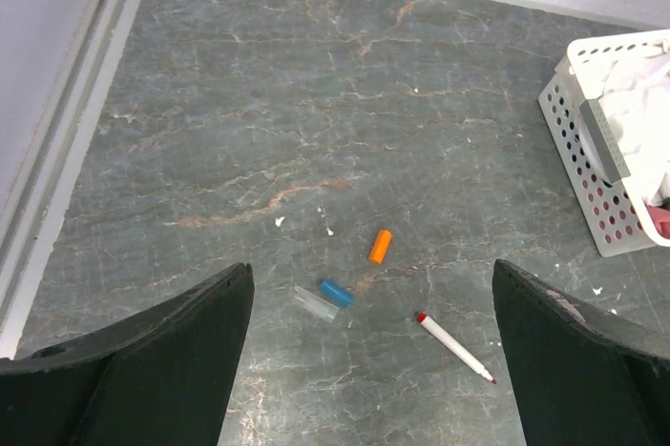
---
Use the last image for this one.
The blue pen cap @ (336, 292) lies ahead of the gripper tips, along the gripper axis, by 9.7 cm.
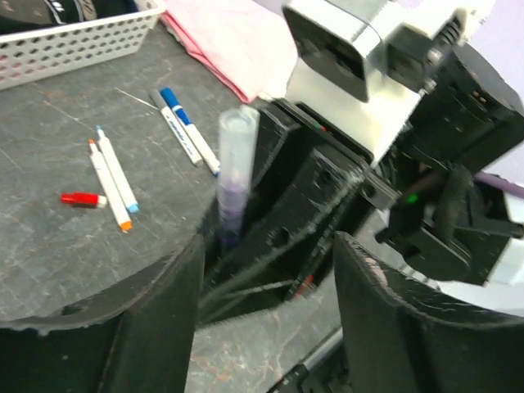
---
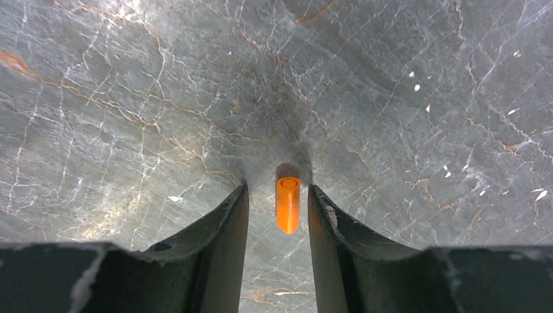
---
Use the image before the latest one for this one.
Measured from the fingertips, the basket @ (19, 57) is 34.2 cm away.
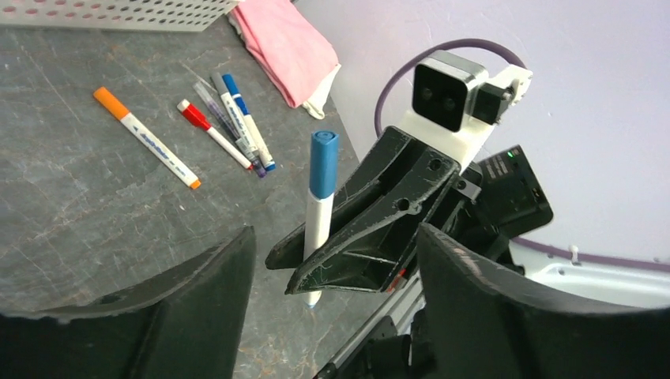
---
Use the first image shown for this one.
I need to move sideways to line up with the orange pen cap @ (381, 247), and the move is 0.7 cm to the right.
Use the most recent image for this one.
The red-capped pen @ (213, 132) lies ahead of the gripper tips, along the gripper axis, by 22.8 cm.
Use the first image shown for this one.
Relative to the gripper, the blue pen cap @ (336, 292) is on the left.
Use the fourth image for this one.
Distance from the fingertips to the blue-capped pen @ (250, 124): 34.7 cm.
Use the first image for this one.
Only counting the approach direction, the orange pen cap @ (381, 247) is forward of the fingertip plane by 13.8 cm.
